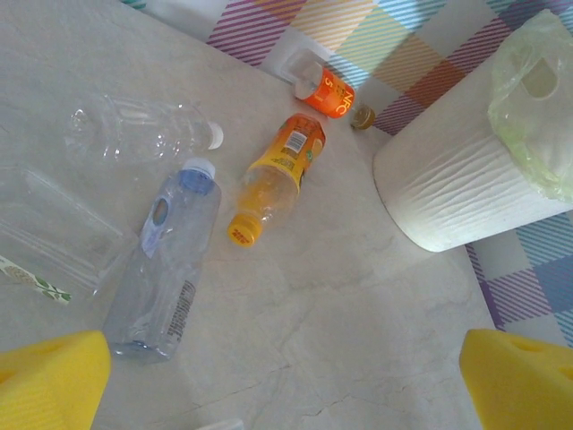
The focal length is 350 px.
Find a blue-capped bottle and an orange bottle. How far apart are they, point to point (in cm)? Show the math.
Blue-capped bottle: at (166, 269), depth ≈ 25.9 cm
Orange bottle: at (273, 179), depth ≈ 37.2 cm
Difference across the image ≈ 10.9 cm
Depth difference = 37.2 - 25.9 = 11.3 cm
Total distance = sqrt(difference across the image^2 + depth difference^2) = sqrt(10.9^2 + 11.3^2) = 15.7 cm
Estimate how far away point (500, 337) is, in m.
0.082
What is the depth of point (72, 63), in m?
0.345
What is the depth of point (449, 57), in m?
0.579
